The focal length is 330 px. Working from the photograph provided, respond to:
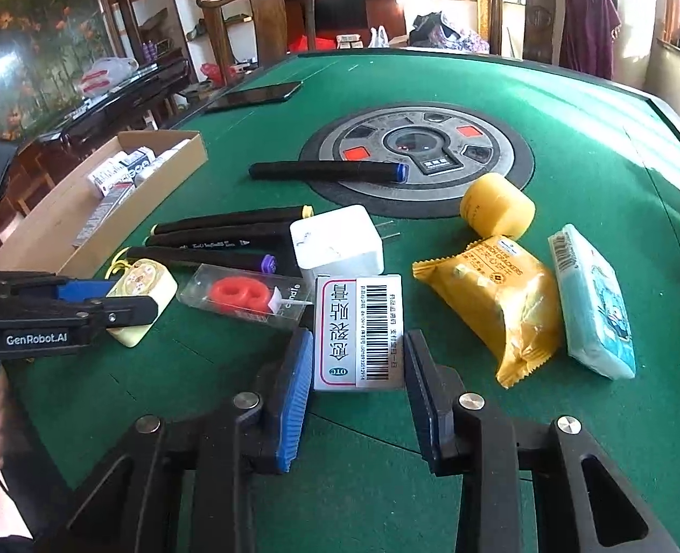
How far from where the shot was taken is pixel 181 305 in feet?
0.695

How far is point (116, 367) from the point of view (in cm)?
18.5

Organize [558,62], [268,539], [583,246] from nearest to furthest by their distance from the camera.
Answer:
[268,539] < [583,246] < [558,62]

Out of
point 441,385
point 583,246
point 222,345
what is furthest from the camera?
point 222,345

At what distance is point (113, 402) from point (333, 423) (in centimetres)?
14.5

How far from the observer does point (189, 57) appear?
238.0cm

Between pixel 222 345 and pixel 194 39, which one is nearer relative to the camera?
pixel 222 345

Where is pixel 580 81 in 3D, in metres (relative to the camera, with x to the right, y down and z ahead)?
(0.447, -0.360, 0.419)

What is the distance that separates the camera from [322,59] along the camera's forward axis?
0.617 metres

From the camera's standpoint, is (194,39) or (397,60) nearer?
(397,60)

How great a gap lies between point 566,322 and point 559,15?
1270 millimetres

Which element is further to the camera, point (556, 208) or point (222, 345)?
point (556, 208)

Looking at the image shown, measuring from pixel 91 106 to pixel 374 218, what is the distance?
6.114 feet

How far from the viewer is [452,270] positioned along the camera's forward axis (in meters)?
0.160

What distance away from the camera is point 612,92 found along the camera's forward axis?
0.383 metres

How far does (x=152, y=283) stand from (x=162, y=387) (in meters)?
0.073

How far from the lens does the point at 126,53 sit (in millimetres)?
2236

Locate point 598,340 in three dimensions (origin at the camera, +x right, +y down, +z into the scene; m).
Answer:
(0.108, 0.028, 0.106)

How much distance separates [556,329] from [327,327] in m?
0.111

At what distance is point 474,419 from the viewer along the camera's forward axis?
71mm

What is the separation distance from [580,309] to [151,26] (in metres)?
3.923

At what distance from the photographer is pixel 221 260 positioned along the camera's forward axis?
216mm

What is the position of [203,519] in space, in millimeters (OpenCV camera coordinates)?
(-25, 44, 45)
